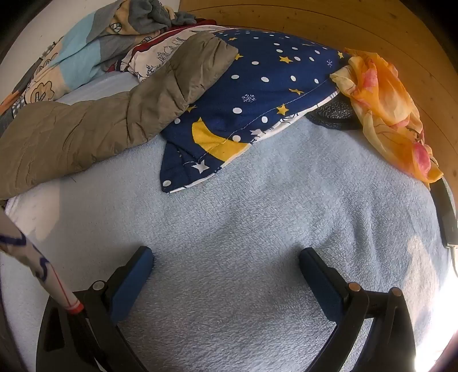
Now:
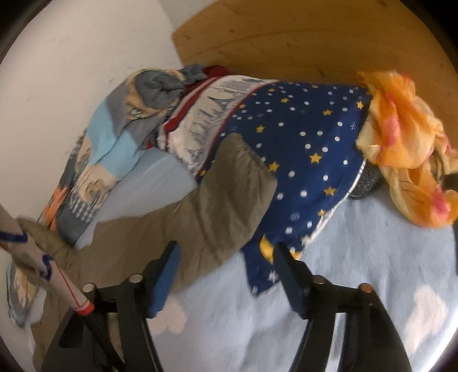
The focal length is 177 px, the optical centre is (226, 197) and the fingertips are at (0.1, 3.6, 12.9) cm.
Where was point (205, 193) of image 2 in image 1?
[149, 83]
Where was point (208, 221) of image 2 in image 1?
[138, 101]
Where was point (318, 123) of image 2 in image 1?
[295, 46]
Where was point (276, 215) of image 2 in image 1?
[224, 93]
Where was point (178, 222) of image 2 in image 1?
[103, 106]
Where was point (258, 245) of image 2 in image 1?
[189, 127]
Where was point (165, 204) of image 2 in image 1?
[100, 98]
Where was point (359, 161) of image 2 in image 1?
[332, 89]
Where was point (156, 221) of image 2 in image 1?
[81, 107]
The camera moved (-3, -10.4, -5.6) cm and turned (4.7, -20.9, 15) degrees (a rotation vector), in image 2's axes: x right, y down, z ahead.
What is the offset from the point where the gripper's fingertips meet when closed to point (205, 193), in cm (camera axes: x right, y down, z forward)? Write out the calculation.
In image 1: (149, 83)
Lens distortion: too large to triangulate
Depth ≈ 28.0 cm
Right of the camera = (x - centre x) * depth / focal length = (205 - 226) * 28.0 / 177 = -3.3 cm
Down from the camera = (y - centre y) * depth / focal length = (193 - 197) * 28.0 / 177 = -0.6 cm
Offset = (right, down, depth) - fingertips = (-3.3, -0.6, 28.0) - (0.1, 3.6, 12.9) = (-3.4, -4.2, 15.1) cm
Between the fingers? no
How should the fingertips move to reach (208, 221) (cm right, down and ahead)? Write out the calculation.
In image 1: (138, 101)
Lens distortion: too large to triangulate
Depth ≈ 25.2 cm
Right of the camera = (x - centre x) * depth / focal length = (208 - 226) * 25.2 / 177 = -2.6 cm
Down from the camera = (y - centre y) * depth / focal length = (221 - 197) * 25.2 / 177 = 3.4 cm
Offset = (right, down, depth) - fingertips = (-2.6, 3.4, 25.2) - (0.1, 3.6, 12.9) = (-2.7, -0.2, 12.3) cm
Between the fingers? no
